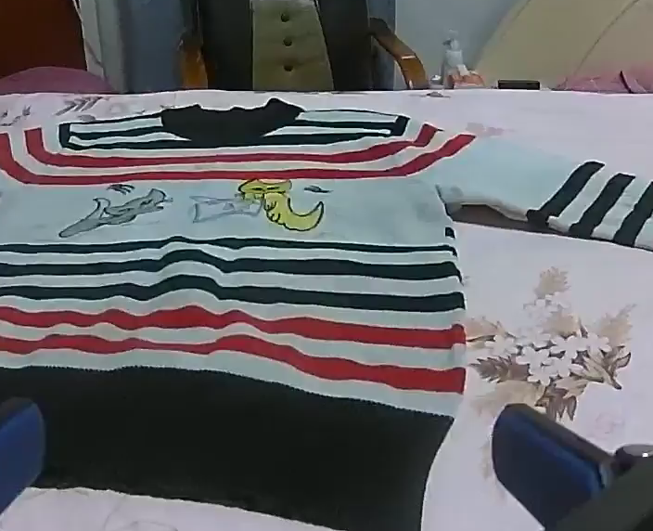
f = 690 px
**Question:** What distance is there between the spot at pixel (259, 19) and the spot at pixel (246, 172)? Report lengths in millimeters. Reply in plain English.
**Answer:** The actual distance between the spot at pixel (259, 19) and the spot at pixel (246, 172) is close to 1173 mm.

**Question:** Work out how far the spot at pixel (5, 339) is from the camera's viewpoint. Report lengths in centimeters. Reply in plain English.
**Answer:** Measured from the camera, the spot at pixel (5, 339) is 38.4 cm away.

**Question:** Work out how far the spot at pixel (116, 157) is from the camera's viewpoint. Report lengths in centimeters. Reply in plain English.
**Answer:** The distance from the camera to the spot at pixel (116, 157) is 62.3 cm.

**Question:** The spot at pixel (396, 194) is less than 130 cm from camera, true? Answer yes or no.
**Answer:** yes

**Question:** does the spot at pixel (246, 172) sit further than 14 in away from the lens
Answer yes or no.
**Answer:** yes

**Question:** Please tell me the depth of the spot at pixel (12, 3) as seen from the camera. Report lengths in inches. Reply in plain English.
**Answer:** The distance from the camera to the spot at pixel (12, 3) is 70.3 in.

